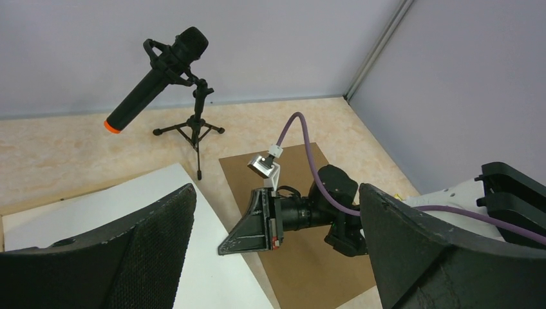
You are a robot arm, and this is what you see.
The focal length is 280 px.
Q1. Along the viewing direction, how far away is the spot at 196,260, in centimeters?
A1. 43.0 cm.

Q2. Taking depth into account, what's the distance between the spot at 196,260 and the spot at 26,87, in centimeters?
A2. 52.2 cm.

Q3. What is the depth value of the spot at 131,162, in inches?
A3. 24.1 in.

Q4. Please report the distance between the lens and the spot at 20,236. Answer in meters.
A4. 0.460 m.

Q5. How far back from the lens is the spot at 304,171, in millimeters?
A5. 752 mm.

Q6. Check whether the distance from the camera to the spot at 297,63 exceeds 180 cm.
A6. No.

